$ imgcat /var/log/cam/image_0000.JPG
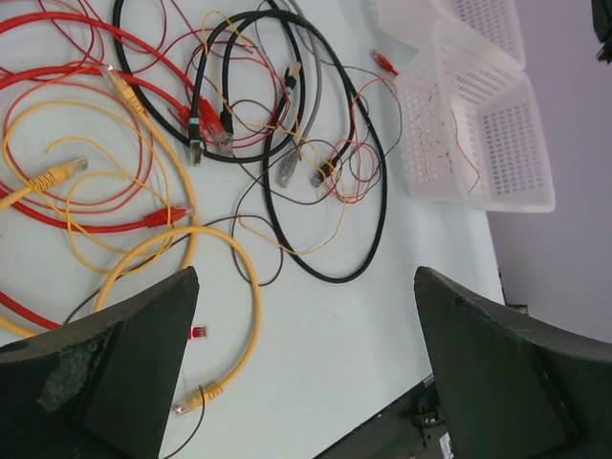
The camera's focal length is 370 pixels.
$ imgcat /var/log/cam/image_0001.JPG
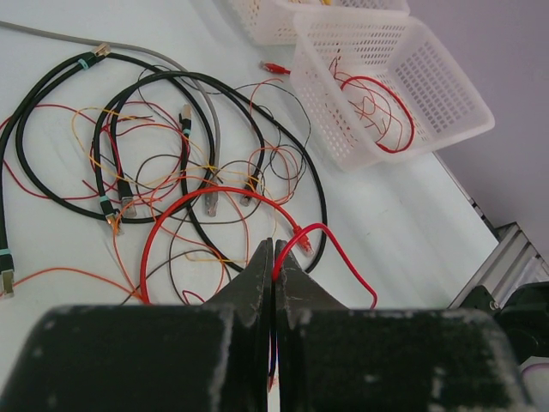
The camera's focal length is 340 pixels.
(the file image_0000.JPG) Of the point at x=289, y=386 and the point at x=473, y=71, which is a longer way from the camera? the point at x=473, y=71
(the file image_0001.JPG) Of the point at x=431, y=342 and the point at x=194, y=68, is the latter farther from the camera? yes
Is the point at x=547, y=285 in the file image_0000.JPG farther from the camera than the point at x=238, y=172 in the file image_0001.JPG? yes
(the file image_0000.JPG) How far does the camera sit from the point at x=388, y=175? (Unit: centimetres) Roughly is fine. ~54 cm
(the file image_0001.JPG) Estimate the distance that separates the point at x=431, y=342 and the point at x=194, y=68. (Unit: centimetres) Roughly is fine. ~53 cm
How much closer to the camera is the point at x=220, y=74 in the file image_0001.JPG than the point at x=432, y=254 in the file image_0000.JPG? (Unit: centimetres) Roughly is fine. 8 cm
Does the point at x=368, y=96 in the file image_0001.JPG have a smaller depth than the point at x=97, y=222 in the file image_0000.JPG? no
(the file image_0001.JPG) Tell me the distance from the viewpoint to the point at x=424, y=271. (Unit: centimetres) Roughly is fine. ~52 cm
